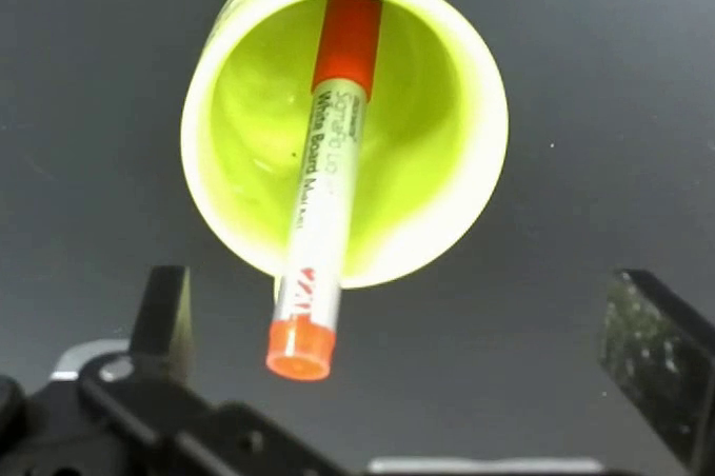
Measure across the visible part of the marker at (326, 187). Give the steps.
True size ~ 1.6 cm
Edges: (299, 183), (354, 191)
Size in the image = sqrt((354 - 299)**2 + (191 - 183)**2) = 56 px
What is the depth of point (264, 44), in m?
0.276
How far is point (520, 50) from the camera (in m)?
0.288
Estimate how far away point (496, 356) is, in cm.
34.1
